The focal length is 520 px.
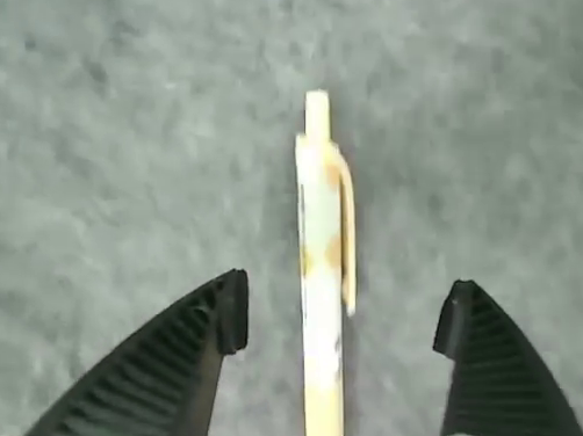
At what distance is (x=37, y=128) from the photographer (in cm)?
13.1

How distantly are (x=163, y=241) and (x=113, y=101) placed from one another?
39 mm

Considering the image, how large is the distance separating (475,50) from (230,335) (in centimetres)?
8.8

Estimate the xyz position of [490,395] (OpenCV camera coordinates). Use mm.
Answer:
(34, 30, 90)

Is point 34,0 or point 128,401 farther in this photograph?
point 34,0

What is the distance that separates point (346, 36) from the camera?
0.404ft

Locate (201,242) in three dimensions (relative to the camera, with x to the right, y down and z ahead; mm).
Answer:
(-24, 7, 141)

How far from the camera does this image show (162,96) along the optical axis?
0.128 metres

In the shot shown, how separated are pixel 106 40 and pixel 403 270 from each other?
9.6 cm

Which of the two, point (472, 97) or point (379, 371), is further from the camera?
point (379, 371)

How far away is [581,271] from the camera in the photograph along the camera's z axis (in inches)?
5.65

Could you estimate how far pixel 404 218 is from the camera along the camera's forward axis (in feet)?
0.455

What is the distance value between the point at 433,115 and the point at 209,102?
0.056 m

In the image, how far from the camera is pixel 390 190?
13.6cm

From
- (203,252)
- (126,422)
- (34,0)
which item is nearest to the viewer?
(126,422)

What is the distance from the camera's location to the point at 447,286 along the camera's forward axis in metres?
0.145

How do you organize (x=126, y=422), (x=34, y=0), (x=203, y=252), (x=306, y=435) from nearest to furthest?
(x=126, y=422) < (x=34, y=0) < (x=203, y=252) < (x=306, y=435)

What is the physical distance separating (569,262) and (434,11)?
0.251 feet

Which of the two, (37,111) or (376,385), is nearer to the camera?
(37,111)

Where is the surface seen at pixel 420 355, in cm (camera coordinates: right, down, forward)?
(3.8, 4.0, 15.4)

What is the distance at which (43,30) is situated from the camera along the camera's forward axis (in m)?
0.123

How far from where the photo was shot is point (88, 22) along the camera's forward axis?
122mm

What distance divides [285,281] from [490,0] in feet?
0.285
